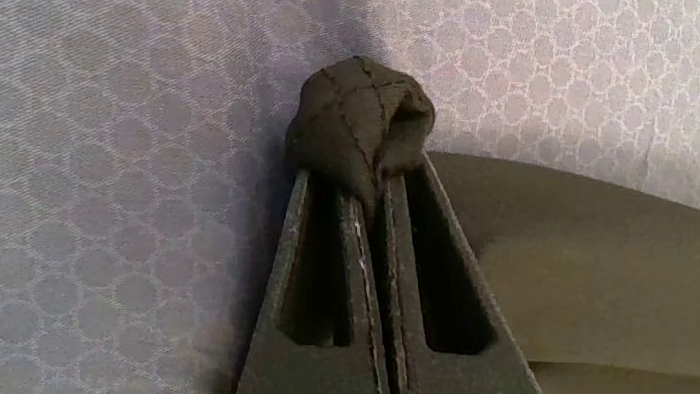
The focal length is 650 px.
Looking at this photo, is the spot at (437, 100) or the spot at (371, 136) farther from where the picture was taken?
The spot at (437, 100).
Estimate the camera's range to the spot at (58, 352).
Roughly 107 mm.
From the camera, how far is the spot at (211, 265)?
Roughly 118 mm.
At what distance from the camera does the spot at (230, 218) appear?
Roughly 118 mm.
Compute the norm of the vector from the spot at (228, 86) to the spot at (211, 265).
Roughly 33 mm.
